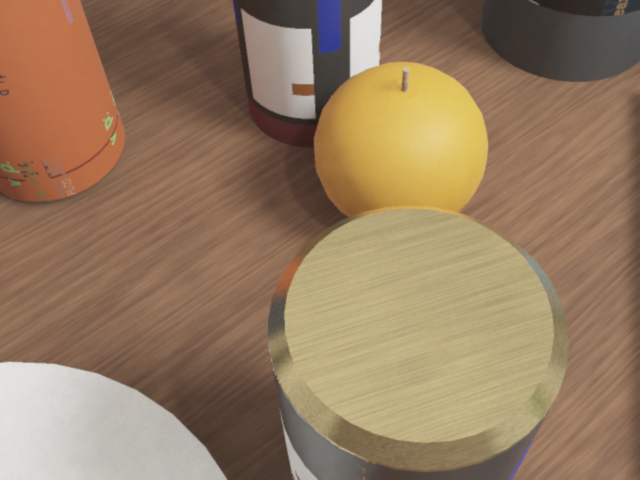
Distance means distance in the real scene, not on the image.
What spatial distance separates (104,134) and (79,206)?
35 millimetres

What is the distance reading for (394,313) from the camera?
16.5cm

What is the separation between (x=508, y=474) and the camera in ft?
0.57

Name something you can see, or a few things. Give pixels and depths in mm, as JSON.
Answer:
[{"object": "can", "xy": [414, 349], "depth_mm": 160}]

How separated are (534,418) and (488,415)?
0.01m

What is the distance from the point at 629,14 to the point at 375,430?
0.907ft

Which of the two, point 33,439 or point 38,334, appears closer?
point 33,439

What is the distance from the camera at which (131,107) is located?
0.38m

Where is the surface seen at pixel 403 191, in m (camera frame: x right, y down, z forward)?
(0.031, -0.018, 0.283)

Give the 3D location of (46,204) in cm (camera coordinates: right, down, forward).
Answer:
(-12.4, -1.6, 34.4)

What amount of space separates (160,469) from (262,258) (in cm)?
10.0

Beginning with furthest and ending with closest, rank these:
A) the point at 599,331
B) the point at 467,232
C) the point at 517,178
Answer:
1. the point at 517,178
2. the point at 599,331
3. the point at 467,232

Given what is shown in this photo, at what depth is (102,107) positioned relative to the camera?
0.33m

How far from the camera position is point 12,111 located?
11.60 inches

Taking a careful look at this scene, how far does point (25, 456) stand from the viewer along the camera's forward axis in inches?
10.51

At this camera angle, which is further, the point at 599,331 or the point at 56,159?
the point at 56,159

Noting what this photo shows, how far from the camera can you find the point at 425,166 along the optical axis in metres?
0.28

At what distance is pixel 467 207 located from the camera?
33.5 centimetres
